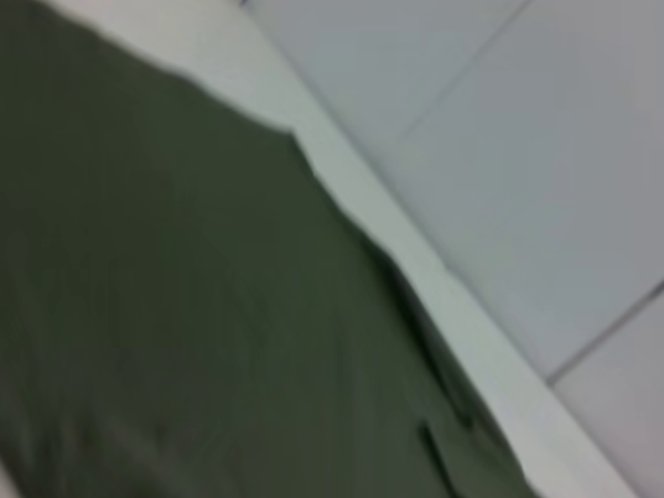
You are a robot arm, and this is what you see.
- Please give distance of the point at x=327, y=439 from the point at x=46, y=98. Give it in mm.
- About 282 millimetres apart.
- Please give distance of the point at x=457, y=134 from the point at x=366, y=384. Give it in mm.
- About 617 millimetres apart.
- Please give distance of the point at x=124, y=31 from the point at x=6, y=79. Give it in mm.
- About 260 millimetres apart.
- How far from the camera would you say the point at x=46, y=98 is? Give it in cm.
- Maybe 48.9 centimetres.
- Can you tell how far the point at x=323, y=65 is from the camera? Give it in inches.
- Around 47.0 inches.
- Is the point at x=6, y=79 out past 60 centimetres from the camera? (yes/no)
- No.
